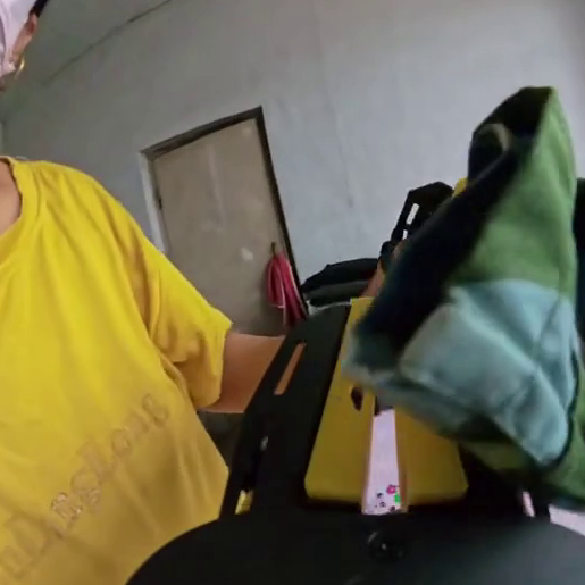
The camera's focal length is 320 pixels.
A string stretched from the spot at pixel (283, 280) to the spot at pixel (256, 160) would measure eighty-one centimetres.
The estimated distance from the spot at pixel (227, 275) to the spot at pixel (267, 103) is one hundred eighteen centimetres.
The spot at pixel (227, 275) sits two hundred twenty-five centimetres from the camera.
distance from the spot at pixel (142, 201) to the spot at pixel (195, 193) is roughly forty-five centimetres
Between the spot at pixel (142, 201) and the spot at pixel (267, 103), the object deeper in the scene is the spot at pixel (142, 201).
